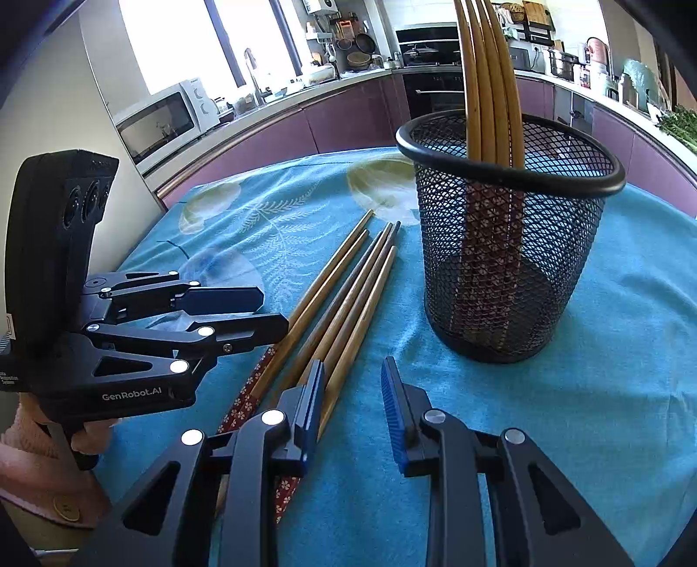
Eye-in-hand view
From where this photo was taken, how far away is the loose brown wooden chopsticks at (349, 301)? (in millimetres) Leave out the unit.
154
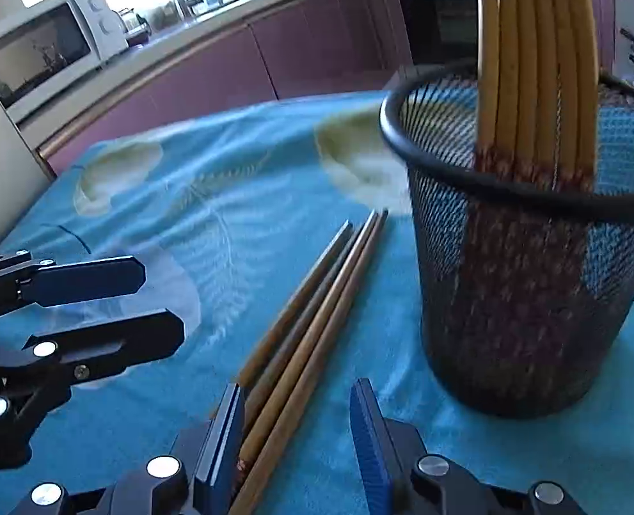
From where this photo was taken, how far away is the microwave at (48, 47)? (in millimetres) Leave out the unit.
656
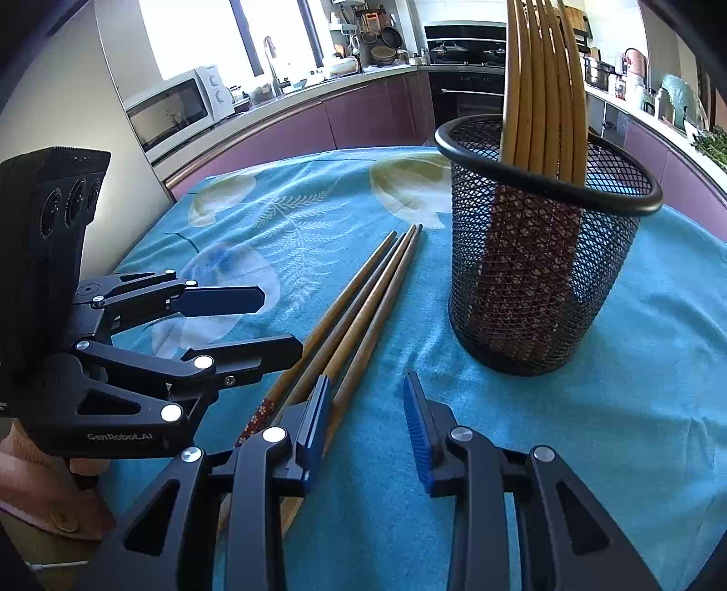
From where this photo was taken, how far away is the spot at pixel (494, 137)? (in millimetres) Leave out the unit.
99
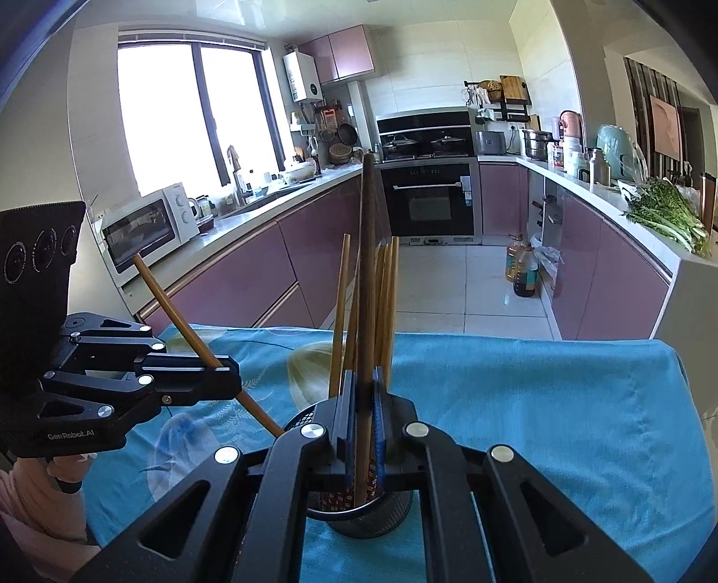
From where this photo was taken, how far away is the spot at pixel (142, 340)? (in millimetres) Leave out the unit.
112
